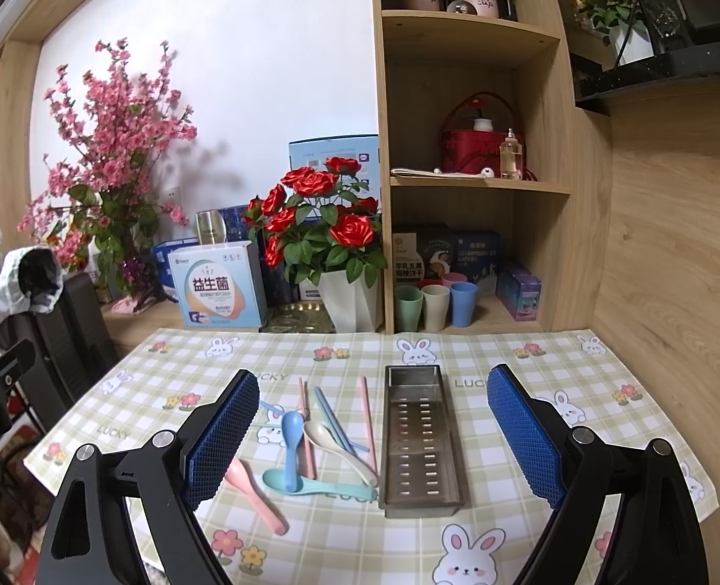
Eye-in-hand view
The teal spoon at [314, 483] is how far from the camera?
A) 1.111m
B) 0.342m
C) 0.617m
B
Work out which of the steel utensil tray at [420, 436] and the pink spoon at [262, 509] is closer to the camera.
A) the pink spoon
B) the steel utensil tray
A
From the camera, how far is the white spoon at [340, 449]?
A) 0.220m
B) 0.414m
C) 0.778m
B
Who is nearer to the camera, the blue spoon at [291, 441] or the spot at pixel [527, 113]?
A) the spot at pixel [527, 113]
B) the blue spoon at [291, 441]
B
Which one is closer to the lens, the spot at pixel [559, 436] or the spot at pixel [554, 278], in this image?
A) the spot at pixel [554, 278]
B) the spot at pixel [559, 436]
B
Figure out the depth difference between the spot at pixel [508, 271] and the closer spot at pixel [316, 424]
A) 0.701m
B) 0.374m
B
